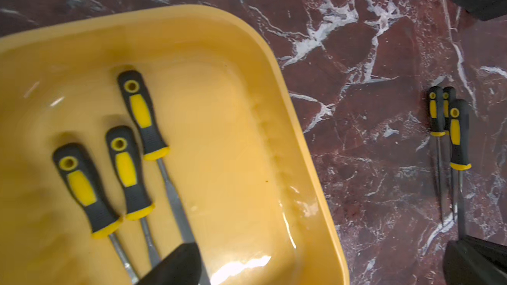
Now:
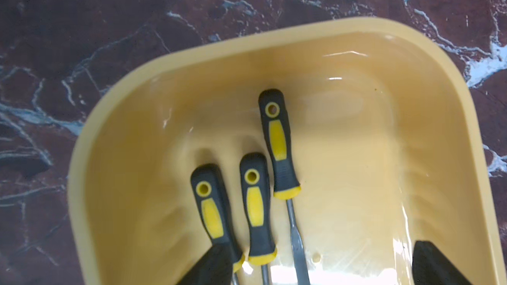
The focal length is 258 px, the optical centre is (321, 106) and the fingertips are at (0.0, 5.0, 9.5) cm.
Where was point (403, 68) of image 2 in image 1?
[236, 45]
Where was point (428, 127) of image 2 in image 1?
[261, 86]
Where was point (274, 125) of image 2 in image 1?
[135, 98]
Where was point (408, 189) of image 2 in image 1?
[263, 136]
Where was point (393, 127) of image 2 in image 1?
[243, 91]
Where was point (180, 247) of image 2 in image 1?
[45, 224]
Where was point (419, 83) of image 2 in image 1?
[246, 52]
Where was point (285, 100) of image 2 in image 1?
[144, 78]
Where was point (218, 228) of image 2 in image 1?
[90, 195]
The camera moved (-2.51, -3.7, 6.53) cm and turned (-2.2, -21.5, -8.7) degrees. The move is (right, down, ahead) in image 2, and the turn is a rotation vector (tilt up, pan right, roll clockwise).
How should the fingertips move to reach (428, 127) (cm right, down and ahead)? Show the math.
Same point in image 1: (261, 86)
Lens distortion: small
With the camera's turn undone = (261, 86) rotated by (2.2, 21.5, 8.7) degrees = (363, 75)
Disparity in x = 363 - 428 = -65 px
Pixels from centre = 363 - 321 = 42 px
Depth = (focal length * move right - pixels from centre * move ahead) / disparity = (258 * (-2.51) - 42 * 6.53) / (-65) = (-647.58 - 274.26) / (-65) = -921.84 / (-65) = 14.2 cm
Right of the camera: about 5.9 cm
Down from the camera: about 1.0 cm
From the fingertips = (right, down, depth) - fingertips = (5.9, 1.0, 14.2) - (0.0, 5.0, 9.5) = (5.9, -4.0, 4.7) cm
If I closed now, would that point be between the fingertips? no
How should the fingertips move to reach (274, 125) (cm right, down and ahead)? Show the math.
Same point in image 1: (135, 98)
Lens distortion: small
With the camera's turn undone = (135, 98) rotated by (2.2, 21.5, 8.7) degrees = (258, 73)
Disparity in y = 73 - 125 = -52 px
Pixels from centre = 73 - 106 = -33 px
Depth = (focal length * move down - pixels from centre * move ahead) / disparity = (258 * (-3.7) - (-33) * 6.53) / (-52) = (-954.6 - (-215.49)) / (-52) = -739.11 / (-52) = 14.2 cm
Right of the camera = (x - centre x) * depth / focal length = (274 - 321) * 14.2 / 258 = -2.6 cm
Down from the camera = (y - centre y) * depth / focal length = (125 - 106) * 14.2 / 258 = 1.0 cm
From the fingertips = (right, down, depth) - fingertips = (-2.6, 1.0, 14.2) - (0.0, 5.0, 9.5) = (-2.6, -4.0, 4.7) cm
If I closed now, would that point be between the fingertips? no
